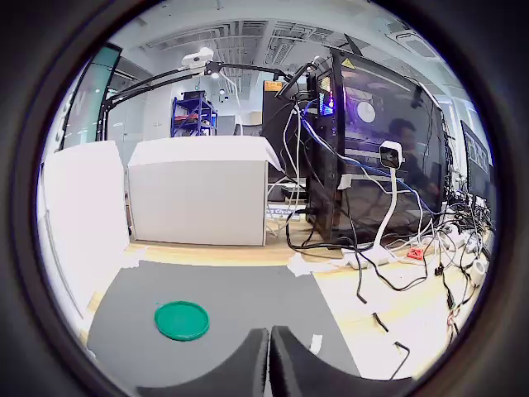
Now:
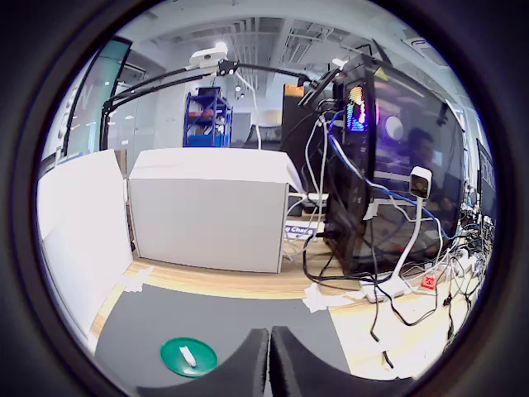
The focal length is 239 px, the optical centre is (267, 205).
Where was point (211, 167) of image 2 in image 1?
[200, 152]
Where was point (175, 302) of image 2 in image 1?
[170, 273]
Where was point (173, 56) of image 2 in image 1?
[159, 63]
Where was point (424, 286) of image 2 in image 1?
[410, 257]
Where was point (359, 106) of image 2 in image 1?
[328, 93]
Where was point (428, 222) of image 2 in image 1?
[407, 196]
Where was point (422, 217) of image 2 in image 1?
[399, 189]
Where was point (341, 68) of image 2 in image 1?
[313, 62]
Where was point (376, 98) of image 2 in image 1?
[345, 86]
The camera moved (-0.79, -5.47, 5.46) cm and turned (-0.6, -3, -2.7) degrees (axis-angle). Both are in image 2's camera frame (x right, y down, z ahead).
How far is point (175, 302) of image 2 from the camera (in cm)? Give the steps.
In image 1: (170, 273)
Lens distortion: too large to triangulate
Depth by eye ≈ 34.6 cm
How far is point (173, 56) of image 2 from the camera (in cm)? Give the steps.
In image 1: (159, 63)
Lens distortion: too large to triangulate
Depth by eye ≈ 322.3 cm
